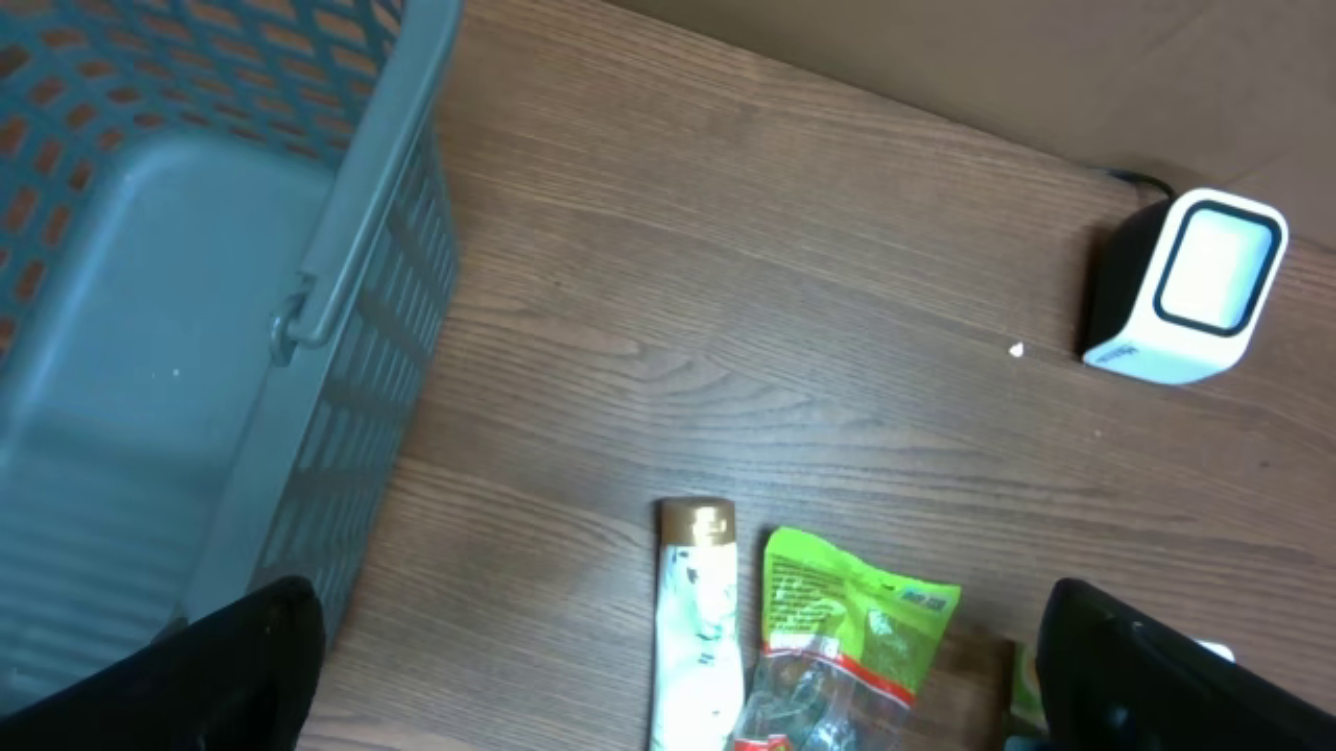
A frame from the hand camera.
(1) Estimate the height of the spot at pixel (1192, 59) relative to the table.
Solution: Around 4.8 in
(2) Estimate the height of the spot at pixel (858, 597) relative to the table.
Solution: Around 1.2 in
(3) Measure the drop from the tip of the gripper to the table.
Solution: Around 14.9 in
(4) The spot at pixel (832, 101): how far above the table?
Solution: Around 0.0 in
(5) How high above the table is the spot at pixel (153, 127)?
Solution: Around 1.6 in
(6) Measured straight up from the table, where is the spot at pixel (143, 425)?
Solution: Around 1.0 in
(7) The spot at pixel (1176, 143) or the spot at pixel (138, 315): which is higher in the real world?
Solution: The spot at pixel (1176, 143)
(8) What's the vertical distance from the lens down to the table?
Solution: Around 18.8 in
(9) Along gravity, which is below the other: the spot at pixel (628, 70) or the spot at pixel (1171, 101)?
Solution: The spot at pixel (628, 70)
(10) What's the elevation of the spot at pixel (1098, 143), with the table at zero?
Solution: Around 1.1 in
